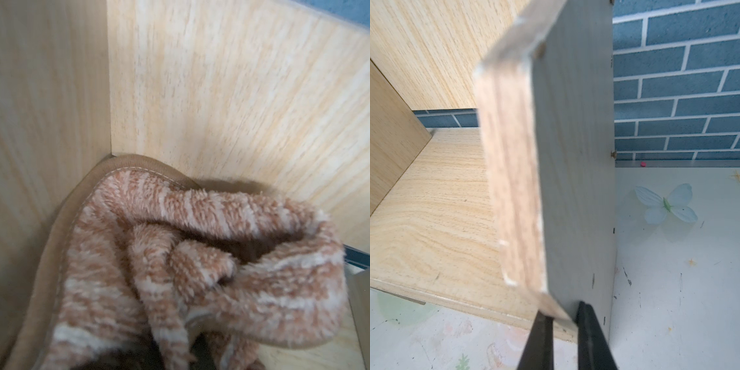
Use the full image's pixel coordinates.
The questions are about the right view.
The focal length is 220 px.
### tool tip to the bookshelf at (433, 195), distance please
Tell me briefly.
The gap is 15.9 cm.

